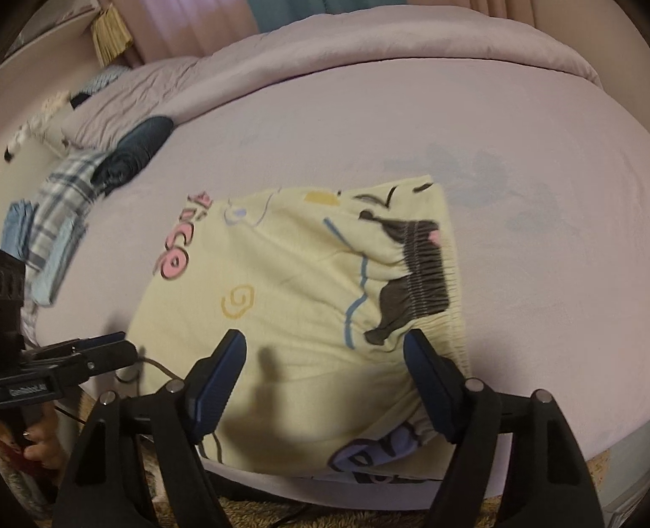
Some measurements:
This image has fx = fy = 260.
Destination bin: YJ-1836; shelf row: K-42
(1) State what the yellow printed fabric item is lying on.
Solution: The yellow printed fabric item is lying on the pale pink bedding.
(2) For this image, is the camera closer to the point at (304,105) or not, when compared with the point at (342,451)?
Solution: no
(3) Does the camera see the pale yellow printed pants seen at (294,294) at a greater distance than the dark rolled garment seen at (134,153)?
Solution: no
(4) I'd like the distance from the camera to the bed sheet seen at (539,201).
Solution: 14.9 cm
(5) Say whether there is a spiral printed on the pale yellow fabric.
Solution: Yes, there is.
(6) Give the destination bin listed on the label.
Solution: YJ-1836
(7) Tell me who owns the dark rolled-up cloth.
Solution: Can't tell from the photo.
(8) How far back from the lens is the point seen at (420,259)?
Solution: 13.9 cm
